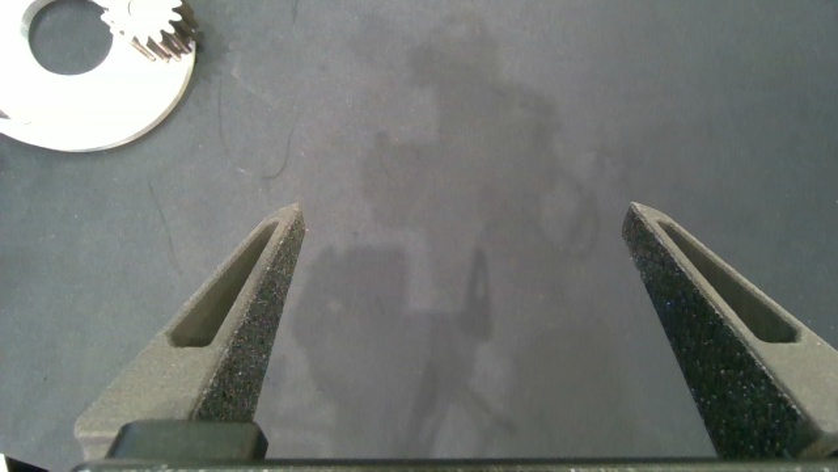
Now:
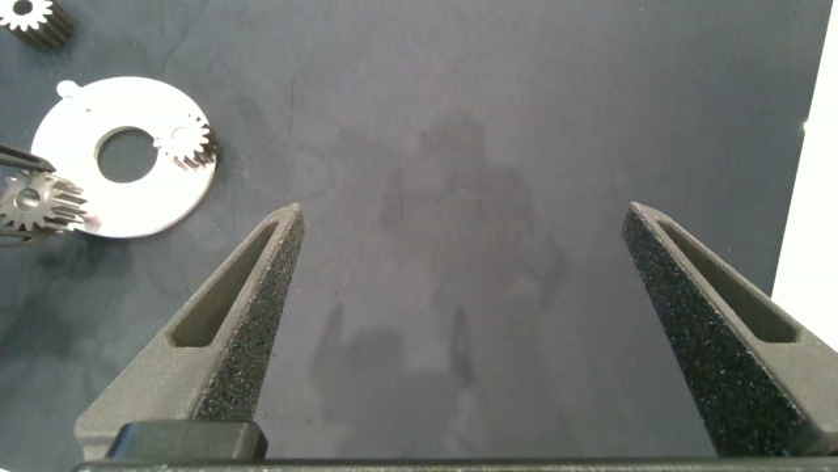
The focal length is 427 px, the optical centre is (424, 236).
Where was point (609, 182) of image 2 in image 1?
[703, 109]
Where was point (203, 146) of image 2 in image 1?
[175, 25]
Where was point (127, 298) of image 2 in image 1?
[85, 230]
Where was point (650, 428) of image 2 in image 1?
hidden
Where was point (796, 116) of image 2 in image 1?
out of view
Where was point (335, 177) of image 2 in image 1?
[355, 82]
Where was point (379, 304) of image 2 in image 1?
[408, 251]
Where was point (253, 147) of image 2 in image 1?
[245, 35]
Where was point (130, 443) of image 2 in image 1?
on the gripper
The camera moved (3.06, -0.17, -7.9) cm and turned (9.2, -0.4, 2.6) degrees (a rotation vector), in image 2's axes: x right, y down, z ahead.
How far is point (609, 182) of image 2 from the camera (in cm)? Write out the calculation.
Same point in image 1: (703, 109)
Lens distortion: small
Without the rotation = (703, 109) rotated by (-9.2, 0.4, -2.6) degrees = (693, 168)
Disparity in x = 693 − 609 = 84 px
Pixels from centre = 693 − 424 = 269 px
Depth = (focal length × move right − pixels from centre × move ahead) ÷ disparity = (427 × 3.06 − 269 × (-7.9)) ÷ 84 = (1306.62 − (-2125.1)) ÷ 84 = 3431.72 ÷ 84 = 40.9 cm
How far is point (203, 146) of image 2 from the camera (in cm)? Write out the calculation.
Same point in image 1: (175, 25)
Lens distortion: small
Without the rotation = (175, 25) rotated by (-9.2, 0.4, -2.6) degrees = (187, 116)
Disparity in y = 116 − 146 = -30 px
Pixels from centre = 116 − 236 = -120 px
Depth = (focal length × move down − pixels from centre × move ahead) ÷ disparity = (427 × (-0.17) − (-120) × (-7.9)) ÷ (-30) = (-72.59 − 948) ÷ (-30) = -1020.59 ÷ (-30) = 34.0 cm
